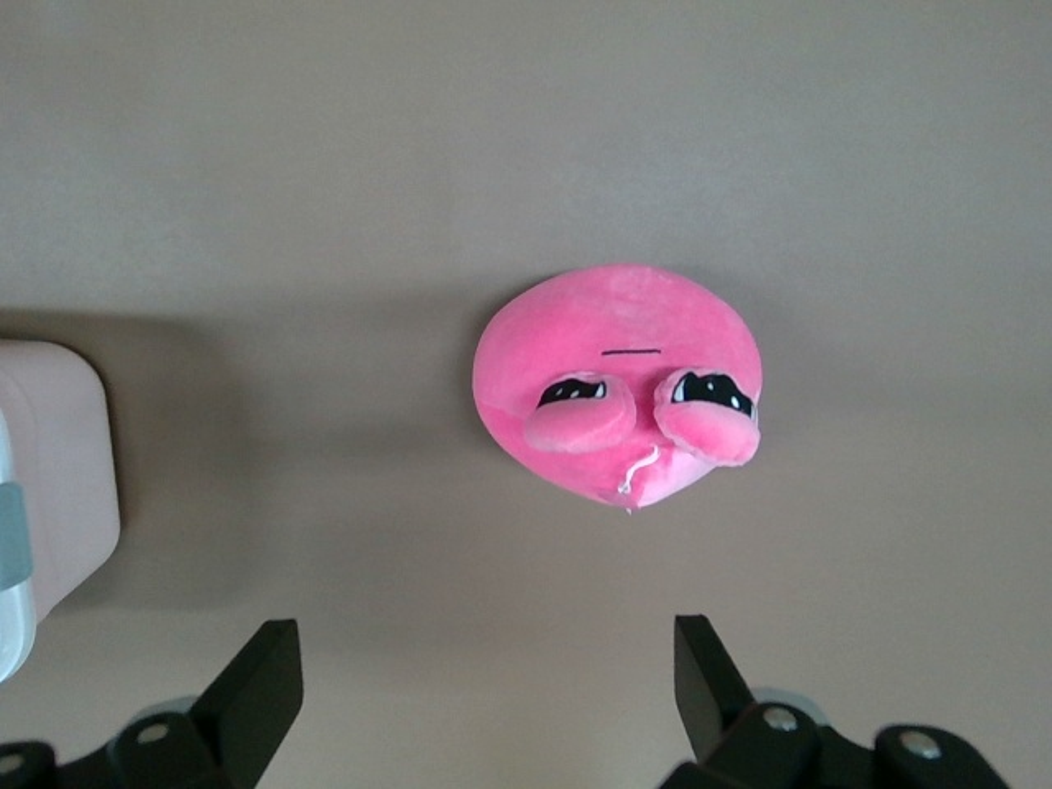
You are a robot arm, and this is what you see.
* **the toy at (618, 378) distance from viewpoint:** 35 centimeters
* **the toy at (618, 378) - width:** 18 centimeters
